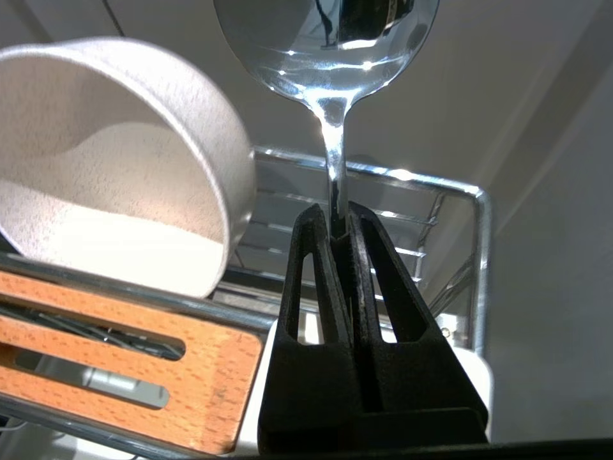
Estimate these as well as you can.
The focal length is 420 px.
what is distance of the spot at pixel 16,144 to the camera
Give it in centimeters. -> I'd say 18.6 cm.
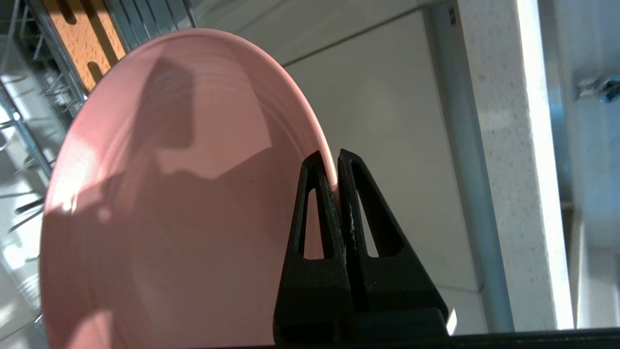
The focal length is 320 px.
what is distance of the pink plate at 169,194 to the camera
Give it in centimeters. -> I'd say 19.1 cm.
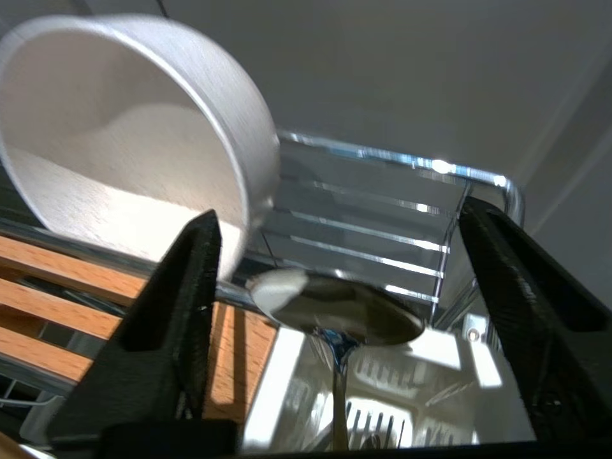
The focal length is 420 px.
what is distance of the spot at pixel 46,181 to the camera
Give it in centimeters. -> I'd say 19.6 cm.
